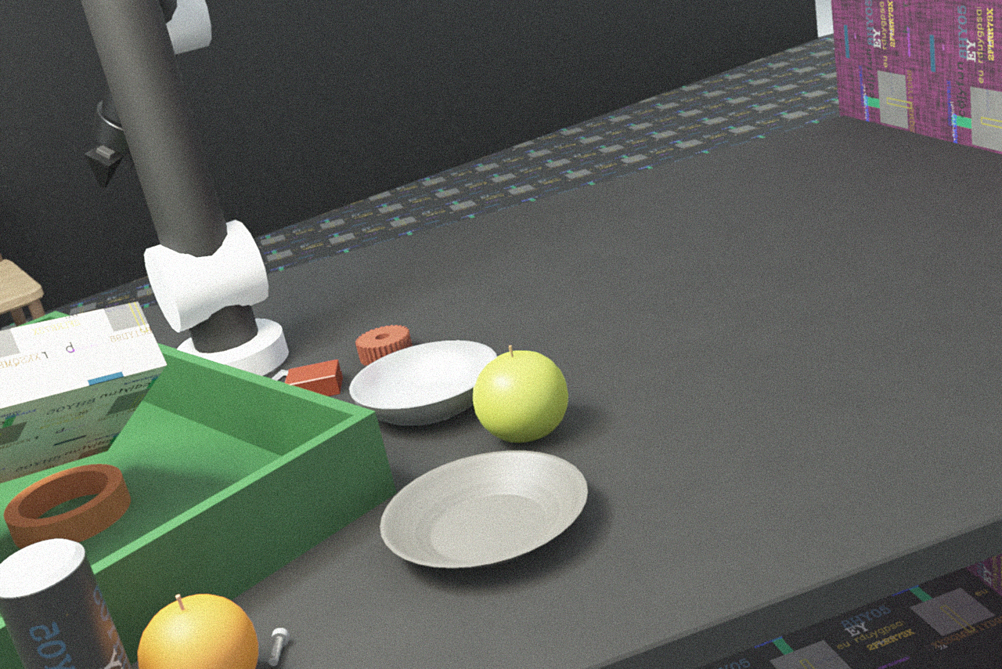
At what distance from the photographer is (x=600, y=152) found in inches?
179.93

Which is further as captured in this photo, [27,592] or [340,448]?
[340,448]

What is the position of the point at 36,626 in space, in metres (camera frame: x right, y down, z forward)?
(-0.258, 0.162, 0.617)

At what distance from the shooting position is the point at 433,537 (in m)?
0.819

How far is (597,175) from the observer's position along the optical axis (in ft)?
13.942

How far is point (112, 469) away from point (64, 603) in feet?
1.227

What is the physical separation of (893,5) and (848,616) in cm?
89.3

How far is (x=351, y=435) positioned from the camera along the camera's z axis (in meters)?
0.857

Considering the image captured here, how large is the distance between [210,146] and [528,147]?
1.400m

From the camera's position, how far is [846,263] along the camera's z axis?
1159 mm

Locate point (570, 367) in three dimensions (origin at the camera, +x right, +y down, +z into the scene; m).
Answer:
(0.066, 0.031, 1.056)

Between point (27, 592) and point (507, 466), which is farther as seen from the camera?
point (507, 466)

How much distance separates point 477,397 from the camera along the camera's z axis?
916 millimetres

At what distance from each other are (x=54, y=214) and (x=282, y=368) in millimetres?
3102

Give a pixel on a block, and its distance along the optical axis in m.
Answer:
[318, 377], 1.095 m

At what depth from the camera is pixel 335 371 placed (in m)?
1.102

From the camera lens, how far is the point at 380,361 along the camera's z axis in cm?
106.6

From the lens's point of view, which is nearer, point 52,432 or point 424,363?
point 52,432
